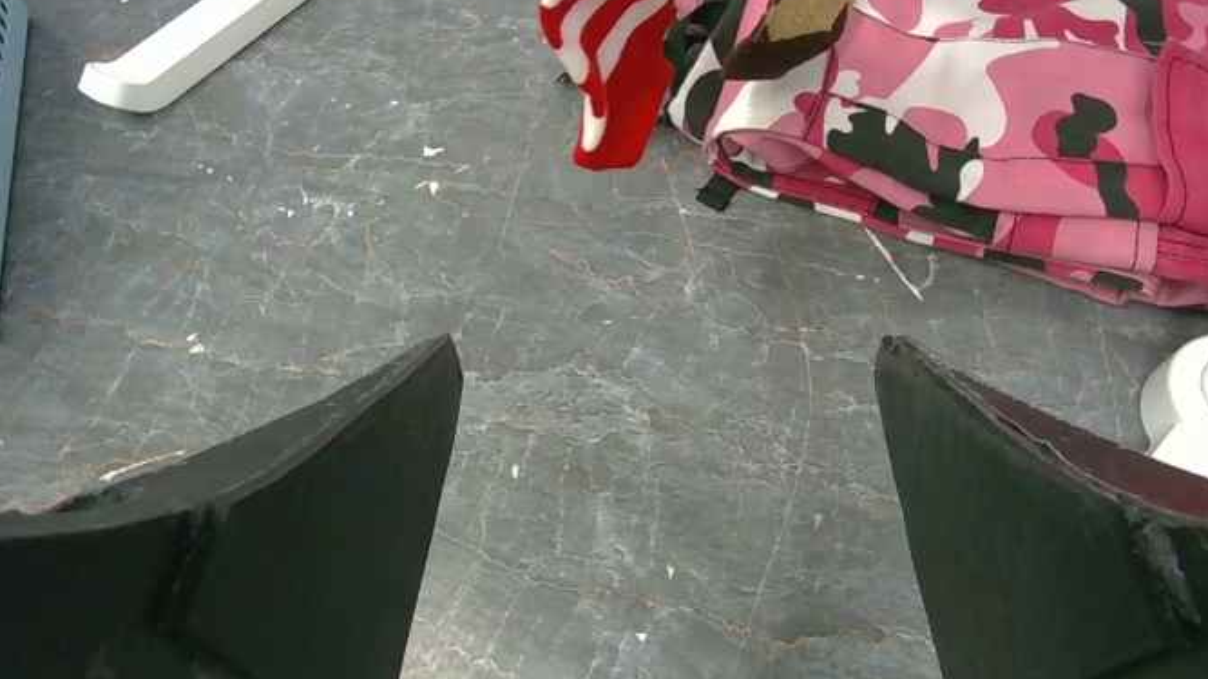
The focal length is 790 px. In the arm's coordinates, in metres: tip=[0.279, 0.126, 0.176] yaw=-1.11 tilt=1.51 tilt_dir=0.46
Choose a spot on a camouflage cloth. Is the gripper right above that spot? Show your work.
Camouflage cloth: at (1091, 98)
Going straight down, the gripper lands at: (694, 574)
Gap right in the picture ≈ 0.185 m
Gap up in the picture ≈ 0.193 m
Picture right, in the arm's axes = (cos(yaw), sin(yaw)) = (cos(-1.11), sin(-1.11)) = (0.445, -0.896)
Picture up, in the arm's axes = (-sin(yaw), cos(yaw)) = (0.896, 0.445)
Move = gap right · picture right + gap up · picture up = 0.185 · (0.445, -0.896) + 0.193 · (0.896, 0.445) = (0.255, -0.080) m
Target = tip + move = (0.279, 0.126) + (0.255, -0.080) = (0.534, 0.046) m
Length of the move = √(0.255² + (-0.080)²) = 0.267 m
Lined up (within 0.02 m)? 0.267 ≥ 0.02, so no
